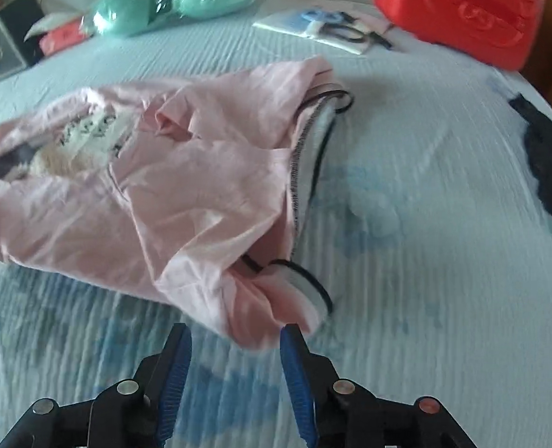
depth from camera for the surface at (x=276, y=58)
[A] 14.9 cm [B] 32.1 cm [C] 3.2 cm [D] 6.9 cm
B
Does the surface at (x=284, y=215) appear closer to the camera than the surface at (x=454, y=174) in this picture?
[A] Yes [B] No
A
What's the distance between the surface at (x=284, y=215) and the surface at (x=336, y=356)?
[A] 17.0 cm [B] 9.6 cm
B
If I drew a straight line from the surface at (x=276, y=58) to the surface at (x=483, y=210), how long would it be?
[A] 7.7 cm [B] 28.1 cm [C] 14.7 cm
B
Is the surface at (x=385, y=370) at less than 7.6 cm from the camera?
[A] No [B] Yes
A
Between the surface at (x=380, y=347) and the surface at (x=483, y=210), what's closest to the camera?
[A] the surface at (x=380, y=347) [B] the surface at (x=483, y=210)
A
